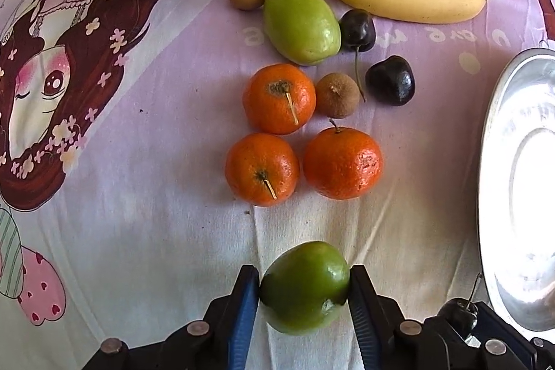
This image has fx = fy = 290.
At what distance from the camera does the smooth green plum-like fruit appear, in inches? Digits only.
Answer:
4.1
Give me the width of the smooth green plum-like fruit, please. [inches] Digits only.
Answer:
1.4
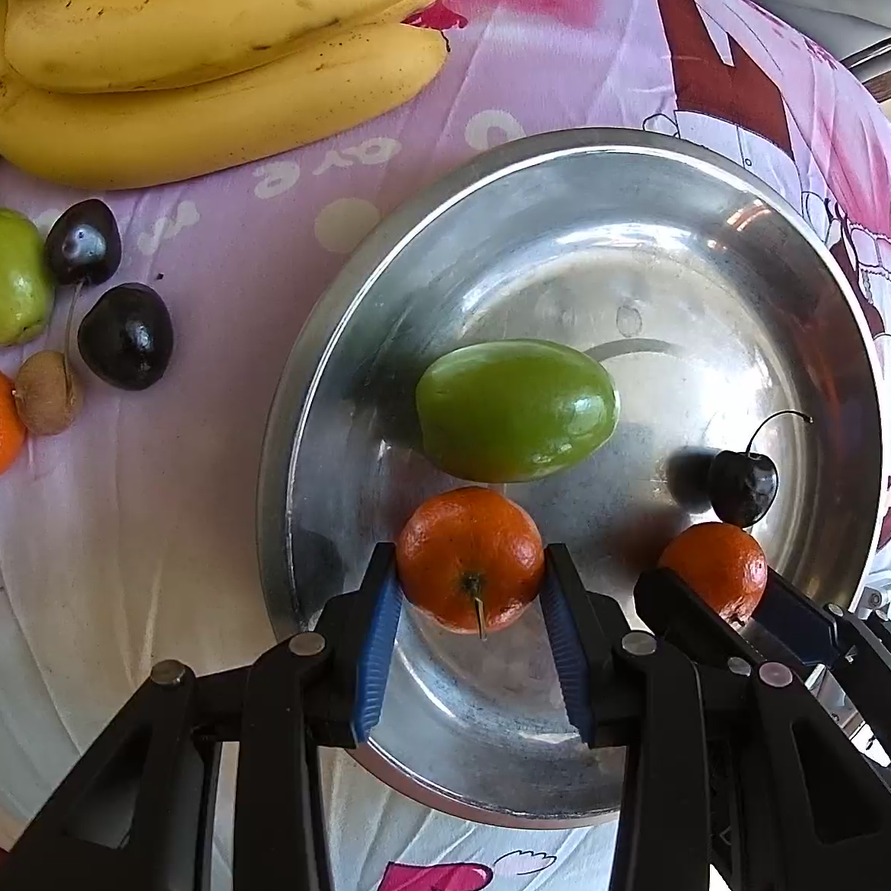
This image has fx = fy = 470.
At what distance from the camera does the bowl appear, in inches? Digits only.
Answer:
3.9
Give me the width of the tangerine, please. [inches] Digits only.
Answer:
1.4
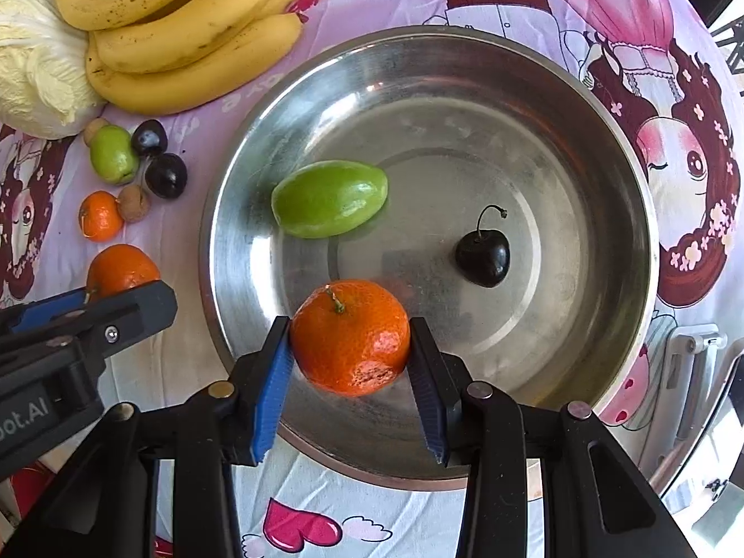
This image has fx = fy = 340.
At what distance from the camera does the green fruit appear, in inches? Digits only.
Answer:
6.3
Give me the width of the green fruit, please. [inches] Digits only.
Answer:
1.4
